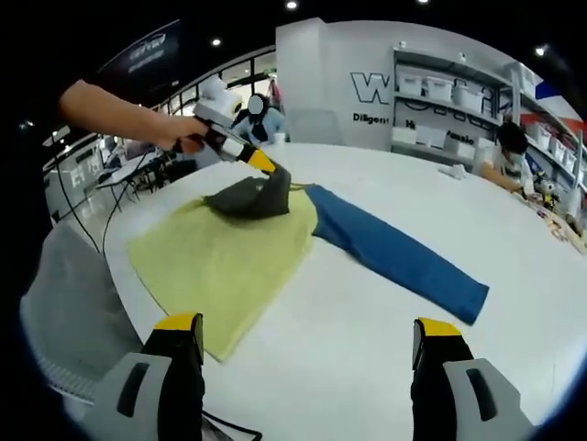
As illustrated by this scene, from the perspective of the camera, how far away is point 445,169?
0.678 metres

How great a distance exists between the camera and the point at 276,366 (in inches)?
5.86

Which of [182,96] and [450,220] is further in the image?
[182,96]

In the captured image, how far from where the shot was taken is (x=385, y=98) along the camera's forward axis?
1.979 meters

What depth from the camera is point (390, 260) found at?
0.262 metres

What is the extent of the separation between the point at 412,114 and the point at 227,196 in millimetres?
2576

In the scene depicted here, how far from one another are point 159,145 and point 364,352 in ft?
1.442

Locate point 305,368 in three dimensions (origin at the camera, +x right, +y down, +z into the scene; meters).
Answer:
(0.001, 0.128, 0.146)

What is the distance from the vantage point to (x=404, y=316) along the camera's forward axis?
0.184m

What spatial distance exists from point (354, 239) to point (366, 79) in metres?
2.721

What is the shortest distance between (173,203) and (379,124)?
2.597 metres

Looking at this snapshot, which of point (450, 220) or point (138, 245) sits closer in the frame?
point (138, 245)

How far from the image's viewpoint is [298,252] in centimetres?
28.8

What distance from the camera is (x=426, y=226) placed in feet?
1.099

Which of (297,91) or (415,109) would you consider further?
(297,91)

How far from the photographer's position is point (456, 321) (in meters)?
0.162

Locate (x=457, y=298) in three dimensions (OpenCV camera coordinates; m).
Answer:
(0.204, 0.091, 0.188)

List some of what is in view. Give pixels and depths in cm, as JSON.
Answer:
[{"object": "white worktop", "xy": [367, 312], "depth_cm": 19.5}]
